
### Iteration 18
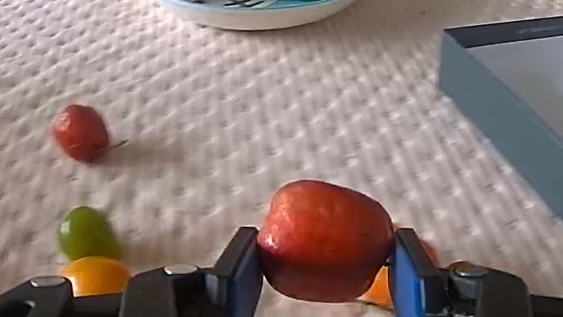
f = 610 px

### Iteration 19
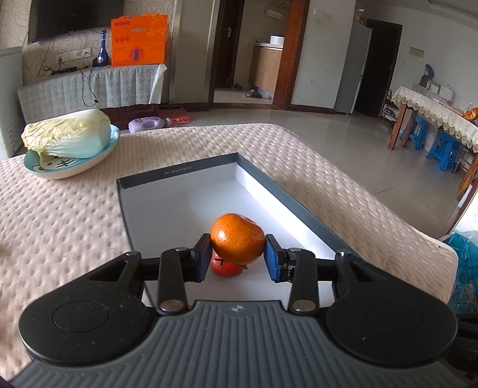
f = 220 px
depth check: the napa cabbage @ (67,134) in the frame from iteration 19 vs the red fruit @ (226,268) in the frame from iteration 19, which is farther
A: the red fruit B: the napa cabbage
B
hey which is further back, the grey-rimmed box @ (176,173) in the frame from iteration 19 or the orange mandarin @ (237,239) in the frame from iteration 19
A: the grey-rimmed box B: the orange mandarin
A
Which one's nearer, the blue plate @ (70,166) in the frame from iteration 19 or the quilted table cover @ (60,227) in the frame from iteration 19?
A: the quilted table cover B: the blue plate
A
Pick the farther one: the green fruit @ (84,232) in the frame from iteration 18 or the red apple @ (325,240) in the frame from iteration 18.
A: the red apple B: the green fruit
B
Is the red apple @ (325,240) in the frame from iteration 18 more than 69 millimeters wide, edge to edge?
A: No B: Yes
A
